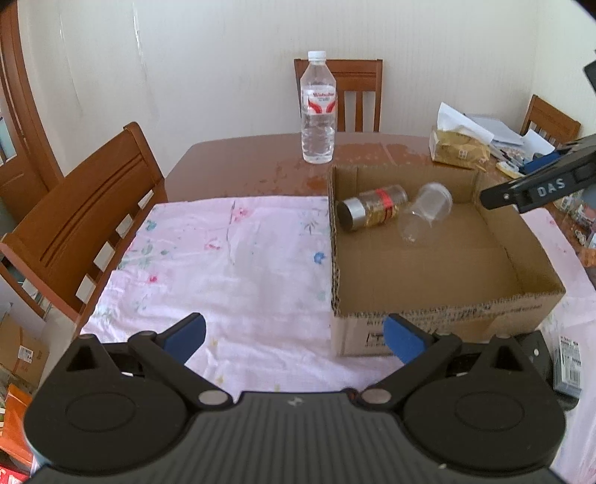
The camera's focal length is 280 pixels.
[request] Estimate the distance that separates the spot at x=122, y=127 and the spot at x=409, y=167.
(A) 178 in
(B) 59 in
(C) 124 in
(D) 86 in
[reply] (B) 59 in
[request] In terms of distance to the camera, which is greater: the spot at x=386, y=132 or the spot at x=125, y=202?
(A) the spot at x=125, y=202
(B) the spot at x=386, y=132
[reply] (B) the spot at x=386, y=132
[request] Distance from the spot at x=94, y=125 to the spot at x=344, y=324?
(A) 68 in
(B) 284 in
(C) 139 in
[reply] (A) 68 in
